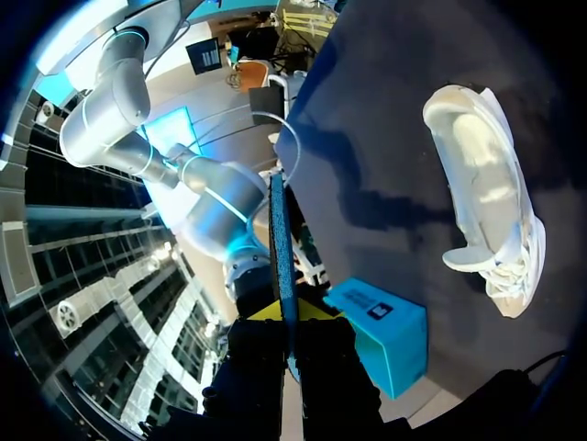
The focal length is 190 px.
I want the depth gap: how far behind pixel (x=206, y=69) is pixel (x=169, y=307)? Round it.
10 feet

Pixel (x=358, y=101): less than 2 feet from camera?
yes

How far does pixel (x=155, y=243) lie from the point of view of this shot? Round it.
17 feet

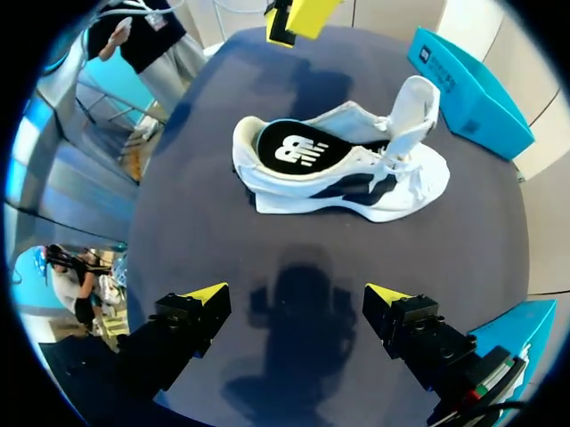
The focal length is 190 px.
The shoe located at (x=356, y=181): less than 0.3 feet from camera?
no

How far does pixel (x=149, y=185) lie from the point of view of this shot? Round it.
1 foot

